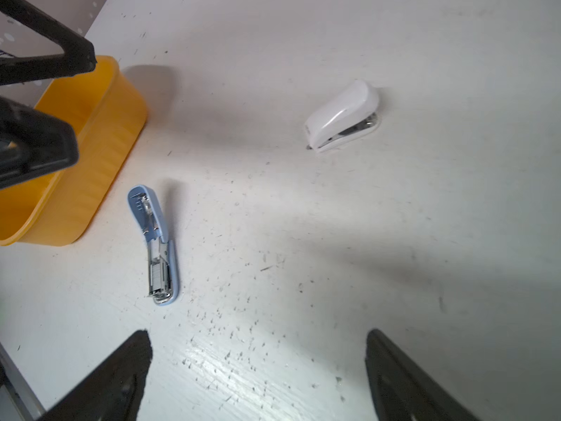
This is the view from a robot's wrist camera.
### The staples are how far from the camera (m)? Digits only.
0.220

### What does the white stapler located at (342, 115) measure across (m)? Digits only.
0.041

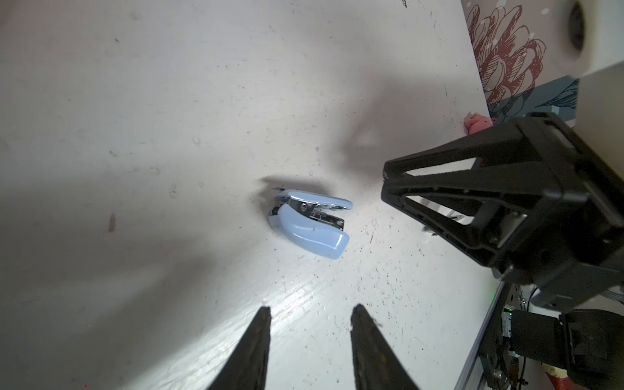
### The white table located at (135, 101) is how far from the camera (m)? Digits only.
0.115

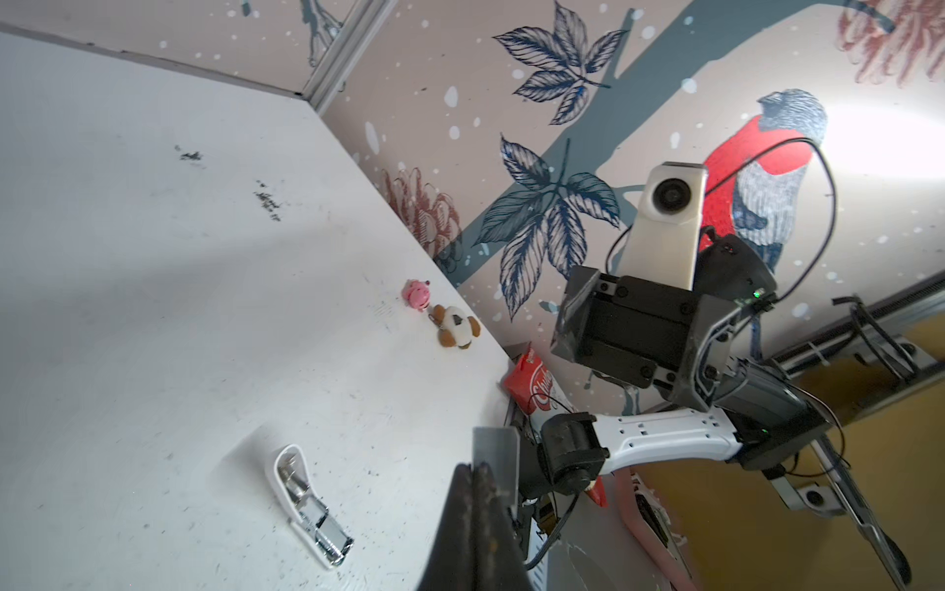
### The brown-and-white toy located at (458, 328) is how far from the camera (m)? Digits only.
0.594

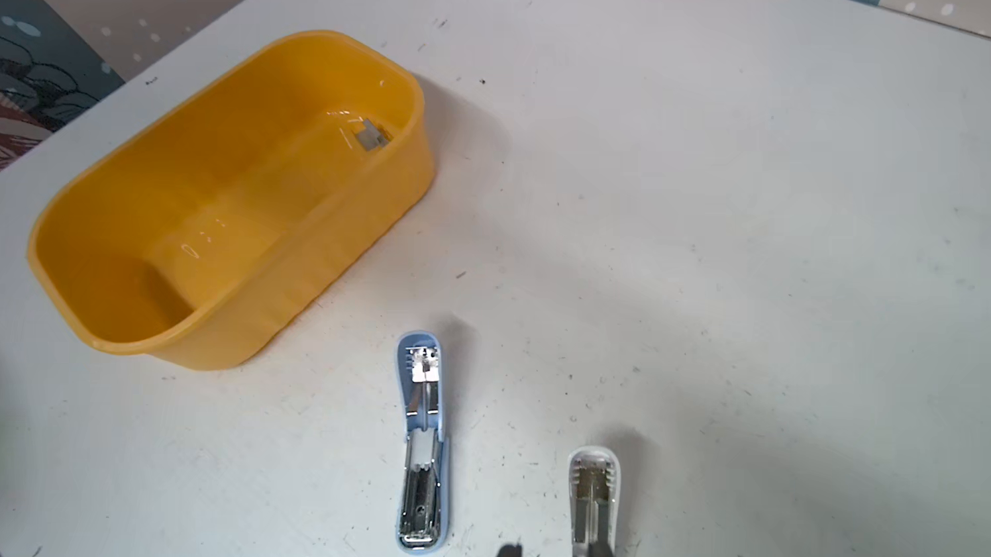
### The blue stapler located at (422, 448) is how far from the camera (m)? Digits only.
0.252

